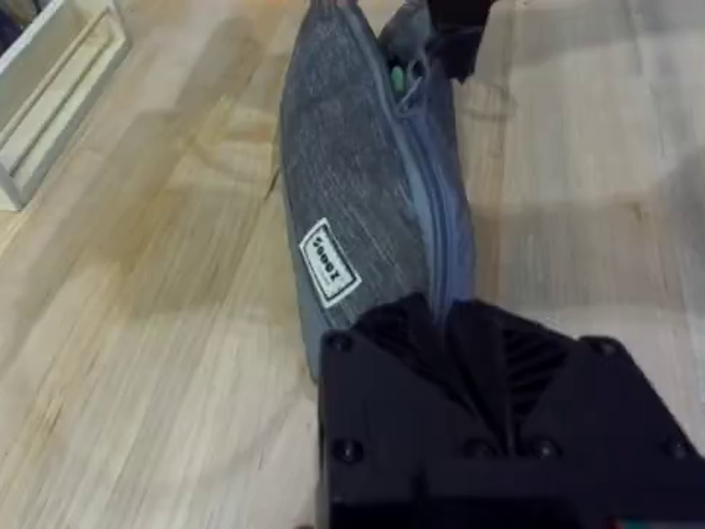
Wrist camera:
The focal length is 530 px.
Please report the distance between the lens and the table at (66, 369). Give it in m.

Somewhere near 0.250 meters.

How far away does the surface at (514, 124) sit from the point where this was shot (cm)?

That's 36.1 centimeters.

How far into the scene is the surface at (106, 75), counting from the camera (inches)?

Around 15.1 inches.

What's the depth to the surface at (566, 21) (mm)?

Estimated at 434 millimeters.

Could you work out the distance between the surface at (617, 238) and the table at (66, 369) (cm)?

It's about 29.6 centimeters.

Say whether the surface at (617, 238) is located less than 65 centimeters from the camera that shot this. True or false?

True.

